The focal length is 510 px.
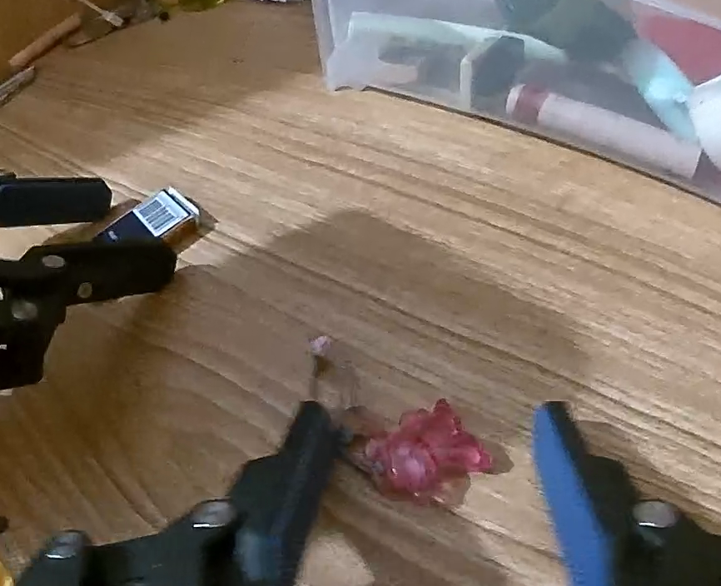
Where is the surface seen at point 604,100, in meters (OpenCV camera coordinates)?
(0.091, -0.074, 0.169)

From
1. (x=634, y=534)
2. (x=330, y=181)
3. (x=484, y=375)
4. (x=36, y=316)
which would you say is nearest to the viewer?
(x=634, y=534)

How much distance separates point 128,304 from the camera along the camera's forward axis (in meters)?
0.170

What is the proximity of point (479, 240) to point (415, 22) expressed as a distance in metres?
0.101

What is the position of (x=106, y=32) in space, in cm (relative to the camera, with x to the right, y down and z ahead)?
(-23.6, -22.9, 38.0)

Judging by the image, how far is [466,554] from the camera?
4.17 inches

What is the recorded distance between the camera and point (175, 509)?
4.77 inches

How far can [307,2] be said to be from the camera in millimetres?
346

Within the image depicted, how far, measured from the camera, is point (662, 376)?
0.127 meters

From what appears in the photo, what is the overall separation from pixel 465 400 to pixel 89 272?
0.379 feet

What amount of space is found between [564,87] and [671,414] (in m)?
0.128

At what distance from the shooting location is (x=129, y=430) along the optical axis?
138 mm

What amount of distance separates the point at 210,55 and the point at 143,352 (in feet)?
0.744

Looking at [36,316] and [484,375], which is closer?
[36,316]

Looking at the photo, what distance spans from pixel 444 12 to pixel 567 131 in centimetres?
7.0

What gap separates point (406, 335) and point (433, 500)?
5.0 centimetres

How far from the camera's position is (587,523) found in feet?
0.237

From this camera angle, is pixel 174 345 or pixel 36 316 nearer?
pixel 36 316

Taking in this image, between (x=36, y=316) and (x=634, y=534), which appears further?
(x=36, y=316)

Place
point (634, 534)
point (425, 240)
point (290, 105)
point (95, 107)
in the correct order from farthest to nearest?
point (95, 107), point (290, 105), point (425, 240), point (634, 534)

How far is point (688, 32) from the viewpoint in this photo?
127 mm

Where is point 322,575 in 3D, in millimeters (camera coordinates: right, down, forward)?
(-11, 66, 107)

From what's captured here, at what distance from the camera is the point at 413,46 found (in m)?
0.204
